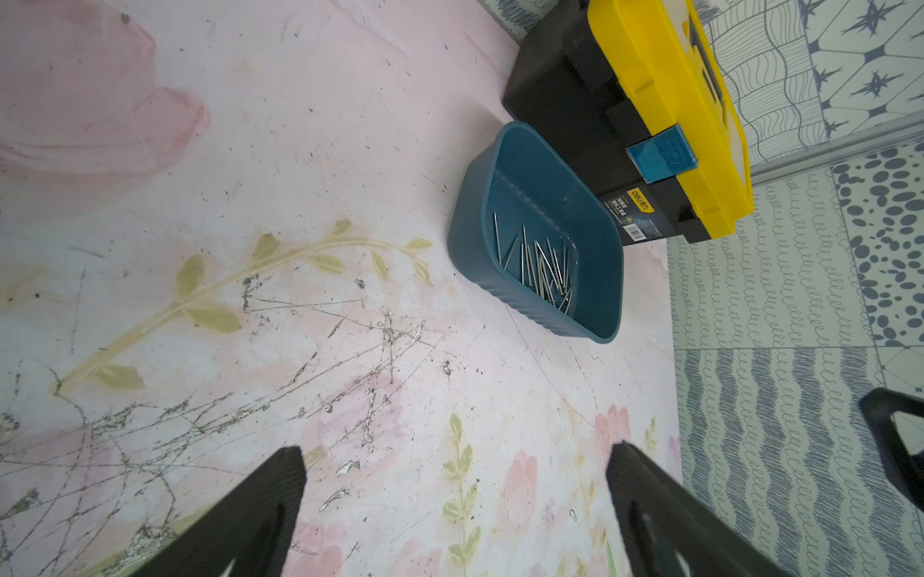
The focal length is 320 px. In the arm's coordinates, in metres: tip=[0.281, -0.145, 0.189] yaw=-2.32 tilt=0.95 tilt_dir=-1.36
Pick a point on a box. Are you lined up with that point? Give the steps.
Box: pixel (469, 239)
Where the gripper would land if lowered vertically: (301, 414)
Offset right in the image ≈ 0.112 m
Offset up in the image ≈ 0.133 m
Image right, in the arm's axes = (cos(yaw), sin(yaw)) = (cos(-2.32), sin(-2.32)) = (-0.681, -0.732)
Image up, in the arm's axes = (-sin(yaw), cos(yaw)) = (0.732, -0.681)
Move = offset right × image right + offset up × image up = 0.112 × (-0.681, -0.732) + 0.133 × (0.732, -0.681) = (0.021, -0.173) m
Goal = tip + move = (0.281, -0.145) + (0.021, -0.173) = (0.302, -0.318) m
Distance to move = √(0.021² + (-0.173)²) = 0.174 m
Lined up (within 0.02 m)? 0.174 ≥ 0.02, so no
